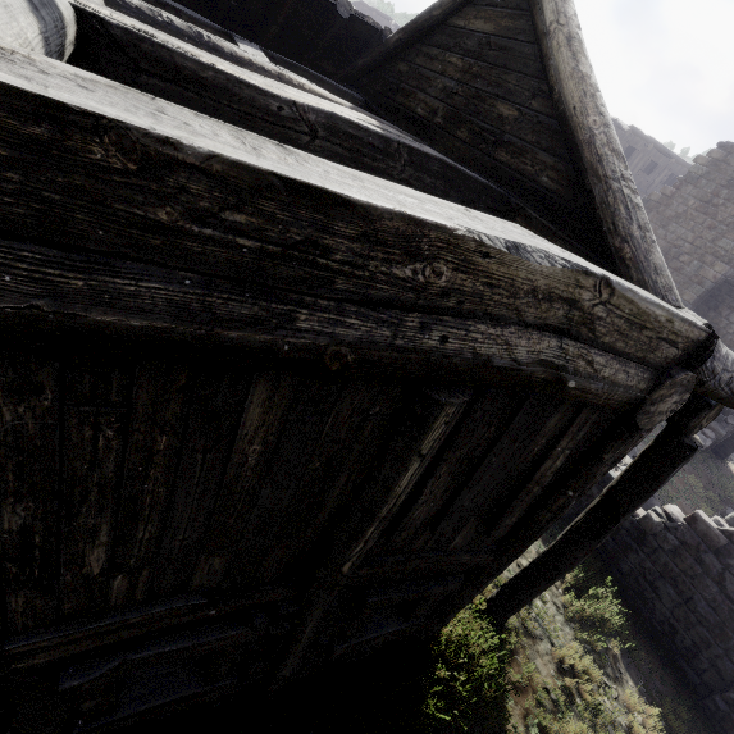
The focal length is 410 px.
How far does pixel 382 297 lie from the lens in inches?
70.3

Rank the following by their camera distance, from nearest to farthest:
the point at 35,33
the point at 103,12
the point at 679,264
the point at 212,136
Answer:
the point at 212,136 < the point at 35,33 < the point at 103,12 < the point at 679,264

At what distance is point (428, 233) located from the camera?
1.66 m

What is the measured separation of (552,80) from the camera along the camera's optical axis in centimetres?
423

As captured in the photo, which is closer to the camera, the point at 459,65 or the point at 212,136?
the point at 212,136

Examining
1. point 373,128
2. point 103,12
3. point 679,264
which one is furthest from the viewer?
point 679,264

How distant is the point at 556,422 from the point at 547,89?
3.70m

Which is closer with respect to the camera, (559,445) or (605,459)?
(559,445)

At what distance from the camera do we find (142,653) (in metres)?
3.05

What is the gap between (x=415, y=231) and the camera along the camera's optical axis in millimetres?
1635

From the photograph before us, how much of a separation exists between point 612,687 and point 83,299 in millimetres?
10999

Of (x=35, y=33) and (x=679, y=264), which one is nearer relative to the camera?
(x=35, y=33)

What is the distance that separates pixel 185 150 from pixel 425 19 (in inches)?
280

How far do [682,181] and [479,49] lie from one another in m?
20.6

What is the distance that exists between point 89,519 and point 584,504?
11637 mm

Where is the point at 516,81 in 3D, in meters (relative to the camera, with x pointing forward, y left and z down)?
(4.81, -1.77, -3.40)

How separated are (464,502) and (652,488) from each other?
3.33 meters

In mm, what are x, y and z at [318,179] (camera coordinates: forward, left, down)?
(1420, 175, -664)

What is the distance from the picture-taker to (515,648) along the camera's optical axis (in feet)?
24.9

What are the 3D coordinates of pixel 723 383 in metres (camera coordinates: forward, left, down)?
(3.62, -3.03, 0.13)

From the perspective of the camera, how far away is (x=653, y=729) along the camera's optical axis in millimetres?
8043

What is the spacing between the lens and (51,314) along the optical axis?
125 cm

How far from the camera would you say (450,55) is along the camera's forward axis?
5865 mm
